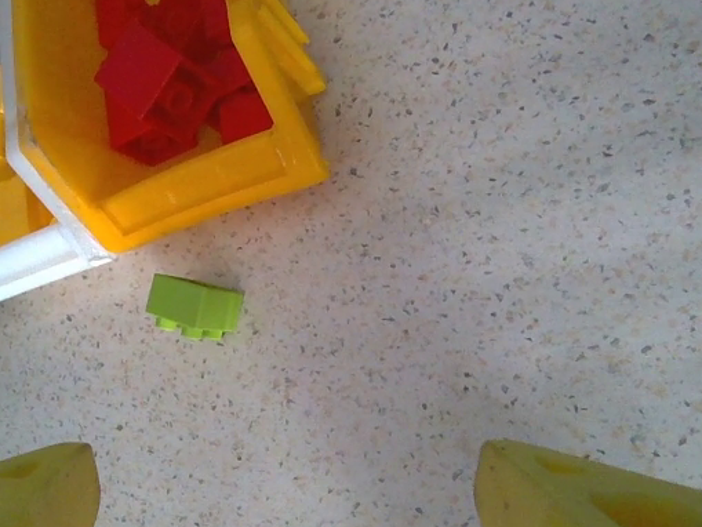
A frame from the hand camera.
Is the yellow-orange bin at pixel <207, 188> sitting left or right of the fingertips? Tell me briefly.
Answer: Looks like left.
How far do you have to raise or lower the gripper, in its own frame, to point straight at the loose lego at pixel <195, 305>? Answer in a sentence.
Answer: The gripper should go 4.7 cm down.
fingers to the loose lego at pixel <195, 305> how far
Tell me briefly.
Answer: Roughly 15.0 cm.
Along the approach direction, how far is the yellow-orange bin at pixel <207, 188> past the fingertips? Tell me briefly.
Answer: Something like 15.8 cm.
